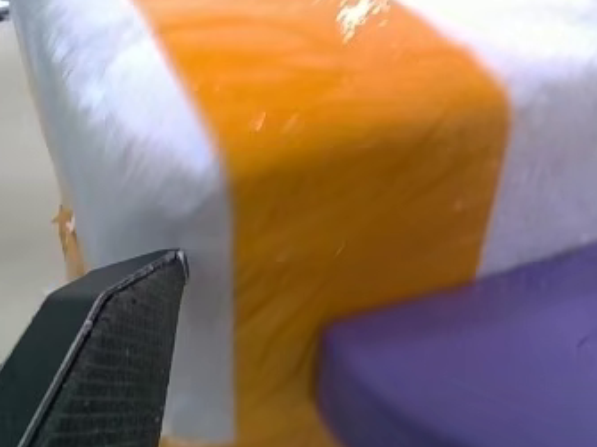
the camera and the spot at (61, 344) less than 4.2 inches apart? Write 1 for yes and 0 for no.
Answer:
1
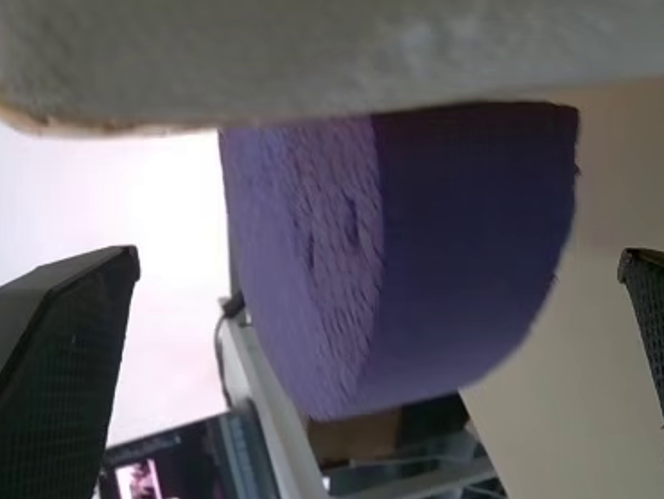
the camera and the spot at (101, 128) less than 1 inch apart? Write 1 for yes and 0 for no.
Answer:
0
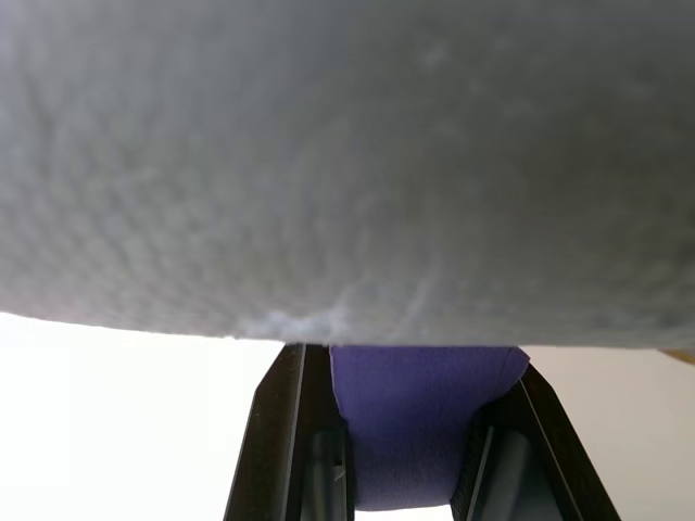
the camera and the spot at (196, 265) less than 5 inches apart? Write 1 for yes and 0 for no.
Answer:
1
